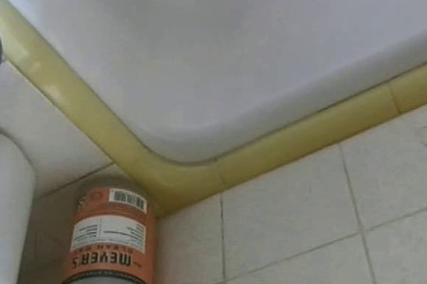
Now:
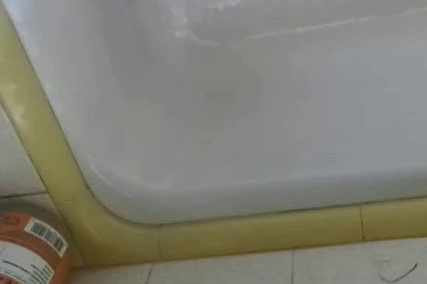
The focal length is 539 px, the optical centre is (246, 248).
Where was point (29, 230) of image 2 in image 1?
[112, 199]
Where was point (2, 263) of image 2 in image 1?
[104, 233]
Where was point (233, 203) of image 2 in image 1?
[272, 118]
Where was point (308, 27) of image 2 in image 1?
out of view
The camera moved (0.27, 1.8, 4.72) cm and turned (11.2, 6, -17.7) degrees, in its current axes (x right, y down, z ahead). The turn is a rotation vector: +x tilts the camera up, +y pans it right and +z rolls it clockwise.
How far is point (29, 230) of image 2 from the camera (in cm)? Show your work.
Match in image 1: (112, 199)
Lens distortion: small
Corrected for the turn = (112, 199) rotated by (-11.2, -6, 17.7) degrees = (58, 255)
Shift in x = 58 - 29 = 29 px
Pixels from centre = 58 - 246 = -188 px
Depth = (focal length * move right - pixels from centre * move ahead) / shift = (539 * 0.27 - (-188) * 4.72) / 29 = (145.53 - (-887.36)) / 29 = 1032.89 / 29 = 35.6 cm
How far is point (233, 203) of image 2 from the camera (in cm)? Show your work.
Match in image 1: (272, 118)
Lens distortion: small
Corrected for the turn = (272, 118) rotated by (-11.2, -6, 17.7) degrees = (238, 229)
Shift in y = 229 - 203 = 26 px
Pixels from centre = 229 - 248 = -19 px
Depth = (focal length * move down - pixels from centre * move ahead) / shift = (539 * 1.8 - (-19) * 4.72) / 26 = (970.2 - (-89.68)) / 26 = 1059.88 / 26 = 40.8 cm
